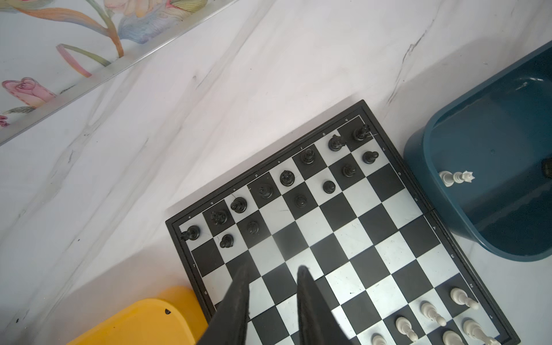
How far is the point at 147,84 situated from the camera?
1.058ft

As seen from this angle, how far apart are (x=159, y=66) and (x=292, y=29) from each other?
0.226 m

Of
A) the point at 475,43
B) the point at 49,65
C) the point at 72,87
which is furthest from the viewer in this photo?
the point at 72,87

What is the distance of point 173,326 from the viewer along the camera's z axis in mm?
266

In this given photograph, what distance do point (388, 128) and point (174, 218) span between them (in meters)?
0.325

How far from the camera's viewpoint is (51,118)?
0.331 m

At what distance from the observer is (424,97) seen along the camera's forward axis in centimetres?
27.9

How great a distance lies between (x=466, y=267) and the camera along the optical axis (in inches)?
9.03

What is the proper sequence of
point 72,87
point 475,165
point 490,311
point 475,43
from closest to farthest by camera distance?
point 490,311 < point 475,165 < point 475,43 < point 72,87

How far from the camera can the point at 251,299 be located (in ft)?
0.810

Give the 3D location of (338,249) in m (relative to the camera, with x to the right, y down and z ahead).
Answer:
(0.083, 0.097, 0.245)

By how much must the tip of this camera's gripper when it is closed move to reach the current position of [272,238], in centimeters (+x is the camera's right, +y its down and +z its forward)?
(0.0, 3.6, 15.9)

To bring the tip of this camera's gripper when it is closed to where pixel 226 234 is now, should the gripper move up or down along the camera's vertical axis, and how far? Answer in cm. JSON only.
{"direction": "down", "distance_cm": 3.2}

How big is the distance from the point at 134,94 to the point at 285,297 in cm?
37.2

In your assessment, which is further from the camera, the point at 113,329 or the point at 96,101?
the point at 96,101

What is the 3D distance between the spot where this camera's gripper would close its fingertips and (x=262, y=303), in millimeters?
187

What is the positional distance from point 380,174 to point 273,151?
5.84 inches

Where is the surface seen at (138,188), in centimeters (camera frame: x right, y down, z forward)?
(-21.0, 3.0, 30.1)

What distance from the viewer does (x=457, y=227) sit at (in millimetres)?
217

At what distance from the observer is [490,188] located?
0.255 metres

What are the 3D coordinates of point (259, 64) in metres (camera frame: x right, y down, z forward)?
(-0.023, -0.155, 0.309)

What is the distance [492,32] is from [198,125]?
0.454 m

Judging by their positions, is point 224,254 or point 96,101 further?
point 96,101

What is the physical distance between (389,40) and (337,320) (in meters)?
0.373

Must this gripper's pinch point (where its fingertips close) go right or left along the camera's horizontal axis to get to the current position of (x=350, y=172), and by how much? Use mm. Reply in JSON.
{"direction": "right", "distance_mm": 98}

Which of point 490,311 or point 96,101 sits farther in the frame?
point 96,101

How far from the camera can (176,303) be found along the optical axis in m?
0.221
